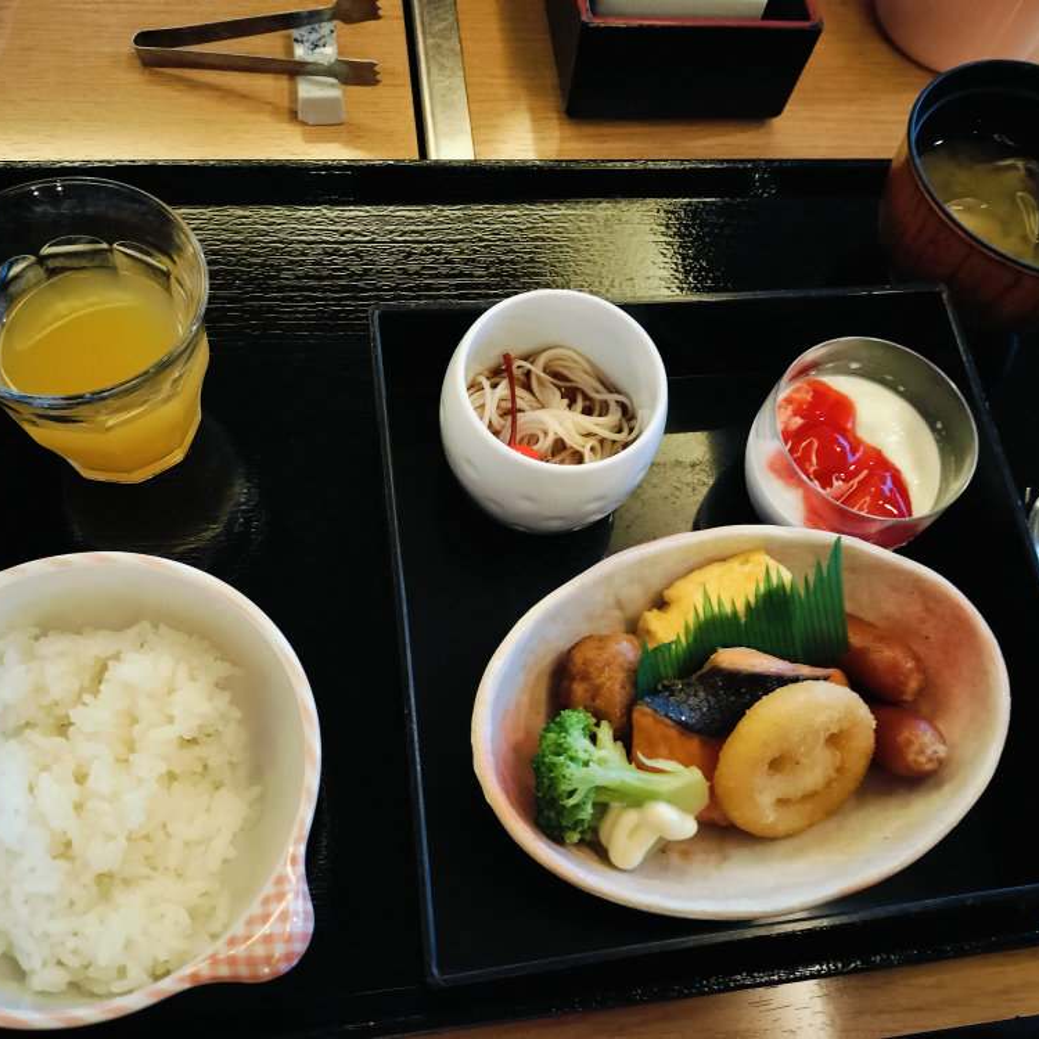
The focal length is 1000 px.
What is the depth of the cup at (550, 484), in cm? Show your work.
Endpoints: (553, 289), (553, 534)
Actual size ≈ 8.7 cm
Size in the image = 534 − 289 = 245 px
Depth = focal length × actual size / size in the image = 1000 × 8.7 / 245 = 35.5 cm
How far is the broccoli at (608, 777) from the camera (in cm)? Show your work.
Endpoints: (534, 785), (709, 785)
Actual size ≈ 5.6 cm
Size in the image = 709 − 534 = 175 px
Depth = focal length × actual size / size in the image = 1000 × 5.6 / 175 = 32.0 cm
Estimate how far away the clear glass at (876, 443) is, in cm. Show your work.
Endpoints: (745, 447), (979, 447)
Actual size ≈ 8.8 cm
Size in the image = 979 − 745 = 234 px
Depth = focal length × actual size / size in the image = 1000 × 8.8 / 234 = 37.6 cm
